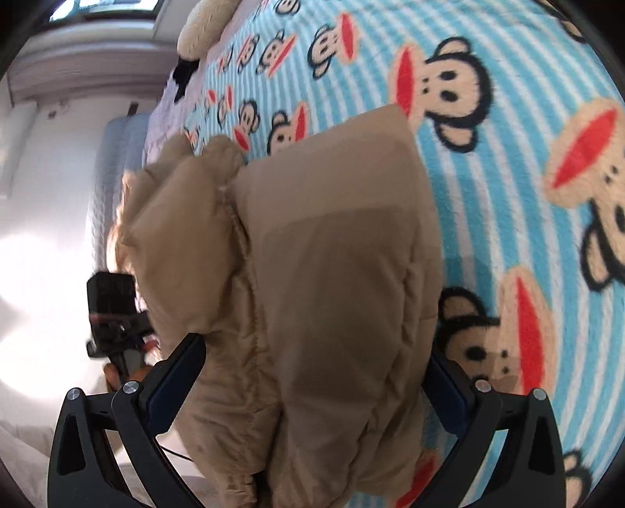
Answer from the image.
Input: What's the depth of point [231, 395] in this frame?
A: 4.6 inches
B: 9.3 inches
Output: A: 4.6 inches
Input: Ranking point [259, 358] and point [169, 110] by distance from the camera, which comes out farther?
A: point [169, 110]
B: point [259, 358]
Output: A: point [169, 110]
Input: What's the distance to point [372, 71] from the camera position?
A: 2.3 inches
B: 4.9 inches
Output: B: 4.9 inches
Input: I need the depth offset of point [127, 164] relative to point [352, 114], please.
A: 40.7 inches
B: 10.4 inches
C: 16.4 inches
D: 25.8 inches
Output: A: 40.7 inches
